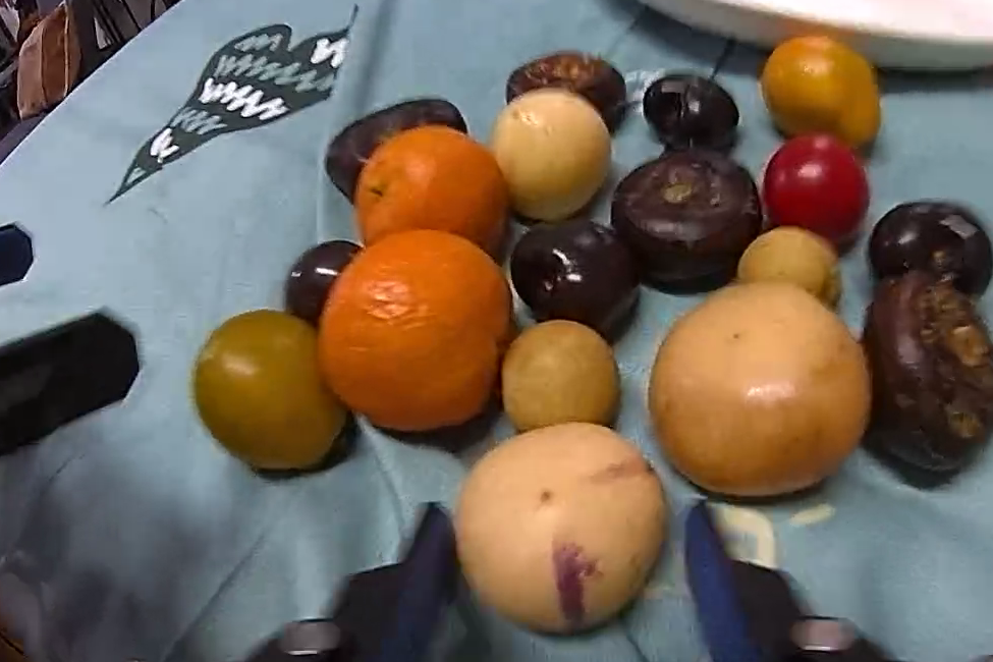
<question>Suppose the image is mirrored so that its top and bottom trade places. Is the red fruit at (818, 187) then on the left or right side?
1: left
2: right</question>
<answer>2</answer>
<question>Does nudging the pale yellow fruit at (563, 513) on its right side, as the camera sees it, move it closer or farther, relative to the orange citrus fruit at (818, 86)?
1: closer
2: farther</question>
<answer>2</answer>
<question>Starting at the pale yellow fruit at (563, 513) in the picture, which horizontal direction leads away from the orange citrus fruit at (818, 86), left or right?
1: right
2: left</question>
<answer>2</answer>
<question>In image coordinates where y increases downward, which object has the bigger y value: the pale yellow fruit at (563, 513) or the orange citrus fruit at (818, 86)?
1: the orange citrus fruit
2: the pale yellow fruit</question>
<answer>2</answer>
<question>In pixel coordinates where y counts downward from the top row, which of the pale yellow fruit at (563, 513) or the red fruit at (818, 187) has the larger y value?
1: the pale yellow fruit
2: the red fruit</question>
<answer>1</answer>
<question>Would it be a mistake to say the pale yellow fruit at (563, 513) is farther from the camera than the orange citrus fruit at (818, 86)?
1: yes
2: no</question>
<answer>1</answer>
